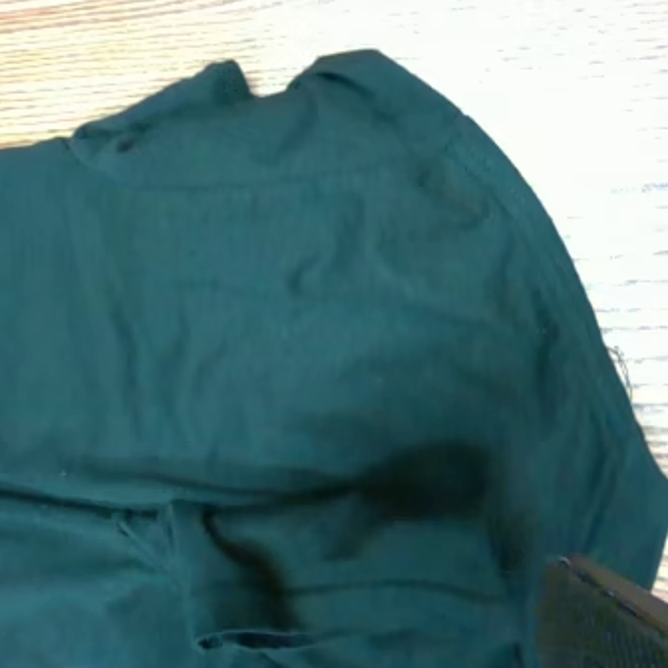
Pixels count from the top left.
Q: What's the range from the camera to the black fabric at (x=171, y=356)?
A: 0.303 meters
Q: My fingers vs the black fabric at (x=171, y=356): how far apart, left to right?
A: Left 0.037 meters
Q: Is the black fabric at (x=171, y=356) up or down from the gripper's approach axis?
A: Down
